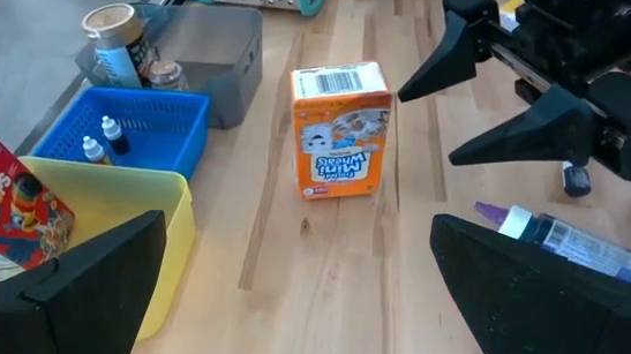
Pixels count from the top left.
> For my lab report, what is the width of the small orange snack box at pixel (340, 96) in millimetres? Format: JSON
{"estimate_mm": 70}
